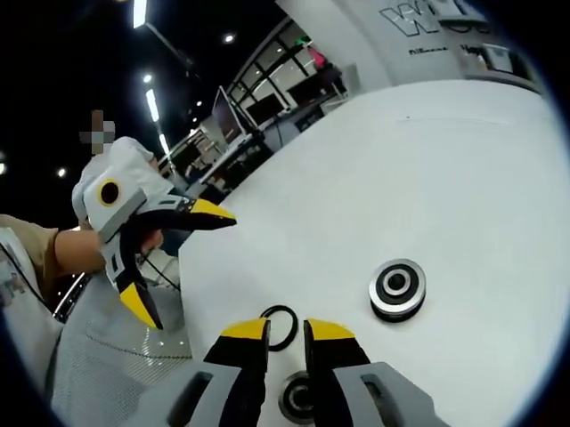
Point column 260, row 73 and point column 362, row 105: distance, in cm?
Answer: 357.1
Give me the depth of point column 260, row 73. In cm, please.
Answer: 285.3
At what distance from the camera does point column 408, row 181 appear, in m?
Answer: 0.190
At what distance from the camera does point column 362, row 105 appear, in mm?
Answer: 579
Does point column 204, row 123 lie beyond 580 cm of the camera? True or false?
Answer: false
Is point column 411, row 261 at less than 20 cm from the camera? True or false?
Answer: true
